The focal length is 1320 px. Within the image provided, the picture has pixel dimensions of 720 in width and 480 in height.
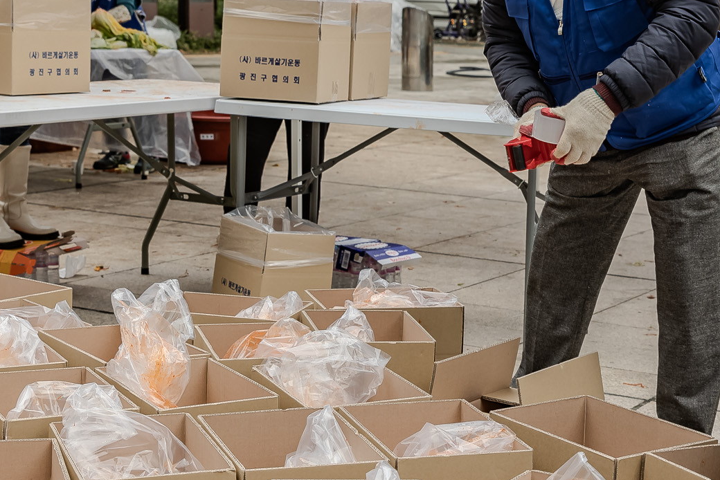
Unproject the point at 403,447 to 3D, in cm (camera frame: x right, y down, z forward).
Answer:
(9, 42, 273)

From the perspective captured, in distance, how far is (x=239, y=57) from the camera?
517 centimetres

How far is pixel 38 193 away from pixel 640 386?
4.77m

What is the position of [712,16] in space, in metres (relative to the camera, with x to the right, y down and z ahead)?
(0.84, -0.53, 3.09)

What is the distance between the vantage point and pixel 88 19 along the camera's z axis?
5.17m

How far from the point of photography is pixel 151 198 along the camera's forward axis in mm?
8131

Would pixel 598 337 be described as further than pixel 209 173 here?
No

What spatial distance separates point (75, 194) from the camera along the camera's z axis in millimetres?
8257

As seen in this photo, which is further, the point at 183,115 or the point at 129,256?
the point at 183,115

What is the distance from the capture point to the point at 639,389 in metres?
4.54

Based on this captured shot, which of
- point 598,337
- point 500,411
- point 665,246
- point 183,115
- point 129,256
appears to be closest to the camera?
point 500,411

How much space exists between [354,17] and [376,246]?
91 cm

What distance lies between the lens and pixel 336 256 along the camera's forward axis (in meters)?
5.23

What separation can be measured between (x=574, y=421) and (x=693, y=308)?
1.95ft

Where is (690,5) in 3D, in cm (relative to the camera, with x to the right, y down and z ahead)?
(79, -56, 308)

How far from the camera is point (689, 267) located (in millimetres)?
3360

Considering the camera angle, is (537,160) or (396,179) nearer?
(537,160)

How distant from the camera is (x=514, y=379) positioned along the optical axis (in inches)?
139

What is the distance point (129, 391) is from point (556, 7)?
1414 mm

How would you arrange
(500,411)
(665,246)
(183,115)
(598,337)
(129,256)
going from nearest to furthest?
(500,411) < (665,246) < (598,337) < (129,256) < (183,115)

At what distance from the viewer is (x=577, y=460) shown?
248 centimetres

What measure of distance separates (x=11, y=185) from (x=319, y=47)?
1.64 meters

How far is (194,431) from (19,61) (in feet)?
8.59
